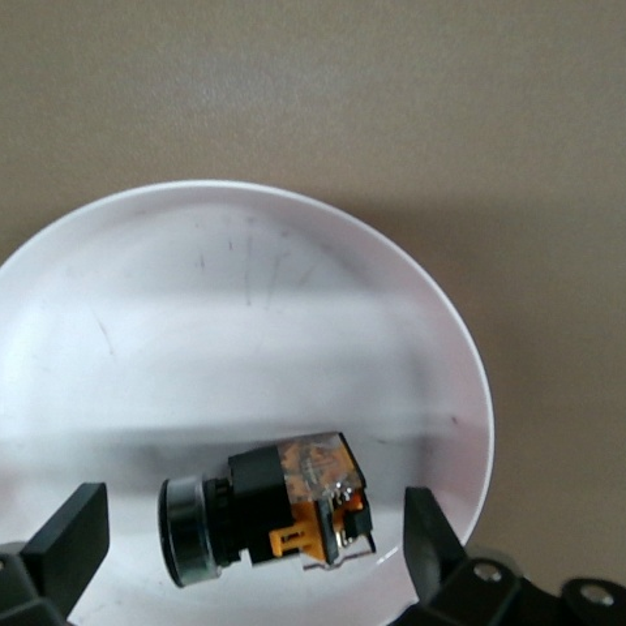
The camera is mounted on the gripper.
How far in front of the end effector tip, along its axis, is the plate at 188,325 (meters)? 0.019 meters
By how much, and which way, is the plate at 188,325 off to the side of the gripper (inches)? left: 1.0 inches
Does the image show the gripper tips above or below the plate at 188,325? below
